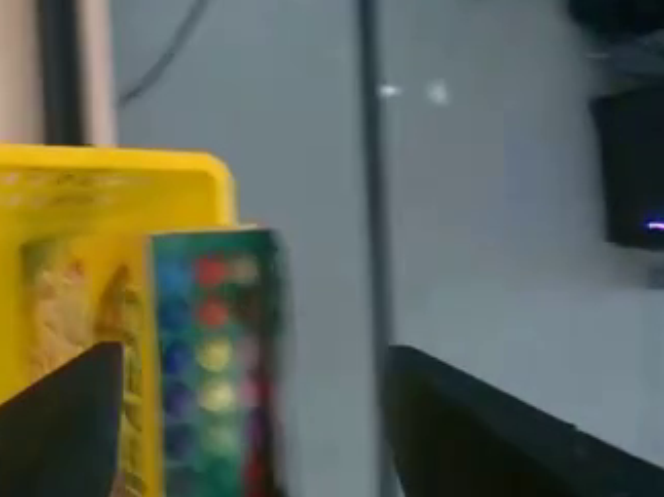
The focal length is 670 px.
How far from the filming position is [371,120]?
5.254 feet

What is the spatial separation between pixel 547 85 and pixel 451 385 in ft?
6.77

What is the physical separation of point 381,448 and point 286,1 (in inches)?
40.67

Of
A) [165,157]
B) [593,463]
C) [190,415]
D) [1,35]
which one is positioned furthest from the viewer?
[1,35]

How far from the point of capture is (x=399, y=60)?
5.459ft

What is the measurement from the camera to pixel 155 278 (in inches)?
4.79

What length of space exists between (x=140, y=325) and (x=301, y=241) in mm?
1336

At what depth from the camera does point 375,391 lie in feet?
5.18

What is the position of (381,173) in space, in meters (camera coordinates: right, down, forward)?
(0.107, -0.175, 1.616)

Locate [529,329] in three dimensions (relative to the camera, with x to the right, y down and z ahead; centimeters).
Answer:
(52.0, 22.2, 193.7)

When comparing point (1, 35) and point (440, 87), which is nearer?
point (1, 35)

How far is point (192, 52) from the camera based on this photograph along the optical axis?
1309 millimetres

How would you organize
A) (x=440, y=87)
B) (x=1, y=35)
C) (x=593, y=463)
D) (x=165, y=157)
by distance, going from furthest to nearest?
(x=440, y=87) → (x=1, y=35) → (x=165, y=157) → (x=593, y=463)

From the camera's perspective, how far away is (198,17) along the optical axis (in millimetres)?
1322

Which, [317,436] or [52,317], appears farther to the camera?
[317,436]

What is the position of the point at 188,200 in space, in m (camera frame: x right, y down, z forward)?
(-0.039, -0.013, 0.177)

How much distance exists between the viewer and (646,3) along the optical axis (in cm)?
200.9

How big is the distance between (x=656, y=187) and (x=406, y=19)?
36.30 inches

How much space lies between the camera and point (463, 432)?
3.31 inches

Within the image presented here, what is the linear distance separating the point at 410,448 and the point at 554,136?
2.06 m

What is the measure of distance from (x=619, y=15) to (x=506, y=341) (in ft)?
3.29

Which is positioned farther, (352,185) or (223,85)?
(352,185)

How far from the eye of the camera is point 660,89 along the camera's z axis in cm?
204.5
